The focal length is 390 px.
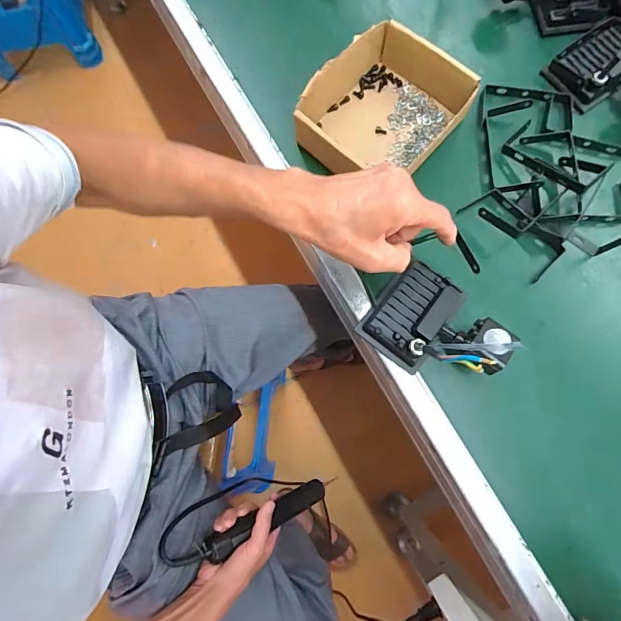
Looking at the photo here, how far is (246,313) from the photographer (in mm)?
592

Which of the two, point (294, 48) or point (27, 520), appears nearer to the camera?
point (27, 520)

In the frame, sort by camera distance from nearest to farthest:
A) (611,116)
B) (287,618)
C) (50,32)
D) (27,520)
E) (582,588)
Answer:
(27,520), (582,588), (611,116), (287,618), (50,32)

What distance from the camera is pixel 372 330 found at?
384 millimetres

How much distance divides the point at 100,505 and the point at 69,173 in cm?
28.4

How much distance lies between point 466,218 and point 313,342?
30.4cm

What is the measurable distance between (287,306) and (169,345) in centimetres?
18.3

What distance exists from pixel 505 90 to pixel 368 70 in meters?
0.168

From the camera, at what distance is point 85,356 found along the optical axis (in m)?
0.352

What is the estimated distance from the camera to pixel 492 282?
17.68 inches

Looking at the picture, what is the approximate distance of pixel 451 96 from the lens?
1.496 ft

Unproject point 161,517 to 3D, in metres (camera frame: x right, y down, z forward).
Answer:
(-0.190, 0.264, 0.493)

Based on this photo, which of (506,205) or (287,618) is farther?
(287,618)

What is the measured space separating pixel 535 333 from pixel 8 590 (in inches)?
20.13

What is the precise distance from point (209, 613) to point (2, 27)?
1.596 metres

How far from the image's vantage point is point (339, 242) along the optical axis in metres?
0.323

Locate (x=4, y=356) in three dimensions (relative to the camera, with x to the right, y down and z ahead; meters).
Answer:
(-0.210, 0.032, 0.266)

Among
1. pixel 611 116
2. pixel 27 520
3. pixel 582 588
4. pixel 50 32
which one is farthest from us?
pixel 50 32

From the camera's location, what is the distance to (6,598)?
23.5 centimetres

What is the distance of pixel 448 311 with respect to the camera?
38.9 centimetres

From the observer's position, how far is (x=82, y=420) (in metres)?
0.333

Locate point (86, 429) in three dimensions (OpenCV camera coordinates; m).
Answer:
(-0.194, 0.103, 0.336)

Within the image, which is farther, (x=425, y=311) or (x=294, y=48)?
(x=294, y=48)
